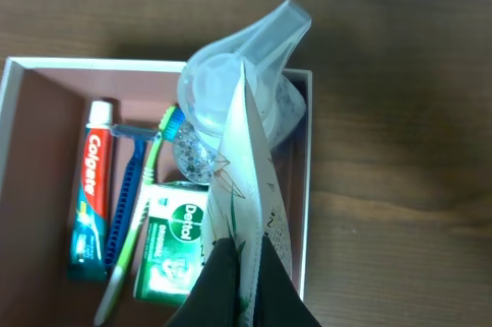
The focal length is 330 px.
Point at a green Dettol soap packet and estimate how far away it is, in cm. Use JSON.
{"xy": [172, 256], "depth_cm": 24.0}
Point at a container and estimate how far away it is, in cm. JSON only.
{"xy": [18, 292], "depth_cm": 22.6}
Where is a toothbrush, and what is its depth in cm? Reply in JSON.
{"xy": [140, 210], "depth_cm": 26.9}
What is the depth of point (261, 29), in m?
0.119
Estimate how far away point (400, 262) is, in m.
0.262
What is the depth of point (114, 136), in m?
0.277
